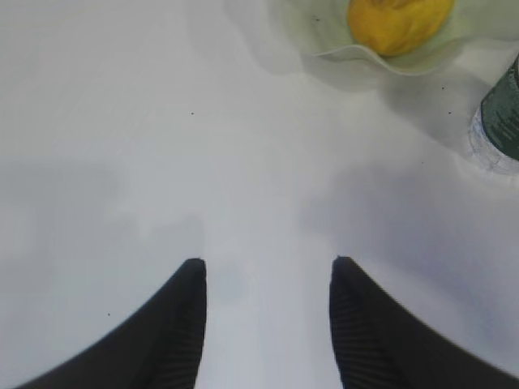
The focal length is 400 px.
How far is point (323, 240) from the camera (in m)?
0.28
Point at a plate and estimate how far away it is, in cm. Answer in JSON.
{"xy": [324, 40], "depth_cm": 32.9}
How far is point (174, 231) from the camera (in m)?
0.29
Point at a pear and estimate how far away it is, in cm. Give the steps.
Position in the image: (397, 20)
Edges: (350, 28), (440, 28)
Span in pixels = 440 - 350 = 90 px
Actual span ≈ 6.3 cm
Depth = focal length * actual span / span in pixels = 400 * 6.3 / 90 = 28.0 cm
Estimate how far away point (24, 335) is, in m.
0.28
